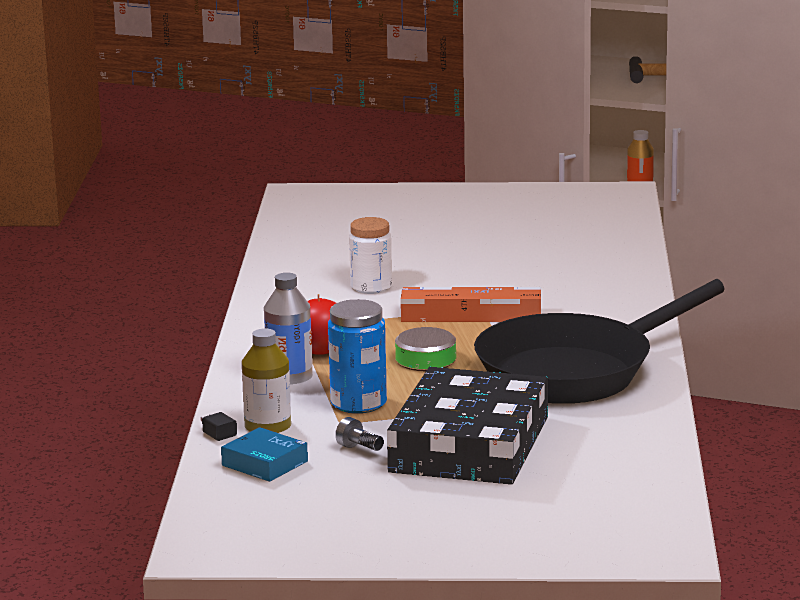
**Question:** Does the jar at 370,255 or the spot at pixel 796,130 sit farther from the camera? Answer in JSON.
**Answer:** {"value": "spot at pixel 796,130"}

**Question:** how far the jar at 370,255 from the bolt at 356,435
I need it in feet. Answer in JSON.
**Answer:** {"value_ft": 1.8}

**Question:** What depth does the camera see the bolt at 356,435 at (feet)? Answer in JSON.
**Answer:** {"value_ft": 10.0}

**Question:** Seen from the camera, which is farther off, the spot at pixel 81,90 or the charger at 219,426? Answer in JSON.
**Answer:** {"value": "spot at pixel 81,90"}

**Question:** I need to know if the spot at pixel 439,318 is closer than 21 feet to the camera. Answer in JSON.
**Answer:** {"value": true}

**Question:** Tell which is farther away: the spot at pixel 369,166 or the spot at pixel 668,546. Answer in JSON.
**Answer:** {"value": "spot at pixel 369,166"}

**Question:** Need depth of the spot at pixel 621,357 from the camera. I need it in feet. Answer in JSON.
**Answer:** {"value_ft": 10.8}

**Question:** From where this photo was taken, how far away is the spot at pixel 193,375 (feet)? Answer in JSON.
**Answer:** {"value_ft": 16.5}

